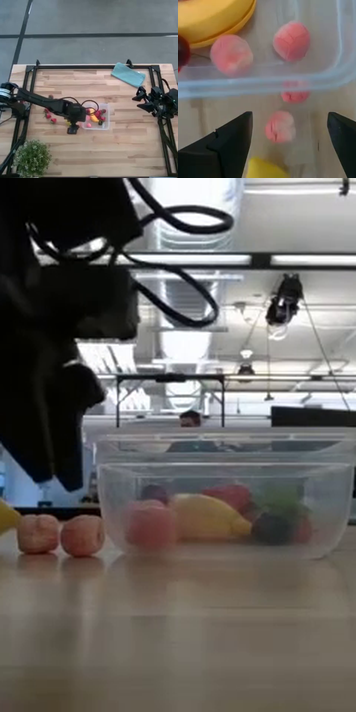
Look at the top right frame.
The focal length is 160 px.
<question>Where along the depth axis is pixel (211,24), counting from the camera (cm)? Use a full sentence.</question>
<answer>Pixel (211,24) sits 11.8 cm from the camera.</answer>
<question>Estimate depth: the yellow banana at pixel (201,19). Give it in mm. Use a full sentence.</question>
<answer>The yellow banana at pixel (201,19) has a depth from the camera of 115 mm.</answer>
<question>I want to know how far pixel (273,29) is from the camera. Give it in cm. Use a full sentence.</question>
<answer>Relative to the camera, pixel (273,29) sits at a depth of 14.4 cm.</answer>
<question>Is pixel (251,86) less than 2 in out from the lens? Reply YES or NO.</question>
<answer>NO</answer>
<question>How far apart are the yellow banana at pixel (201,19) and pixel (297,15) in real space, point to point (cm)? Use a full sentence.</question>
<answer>Between the yellow banana at pixel (201,19) and pixel (297,15), the distance is 8.2 cm.</answer>
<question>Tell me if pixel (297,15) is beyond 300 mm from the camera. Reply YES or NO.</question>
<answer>NO</answer>
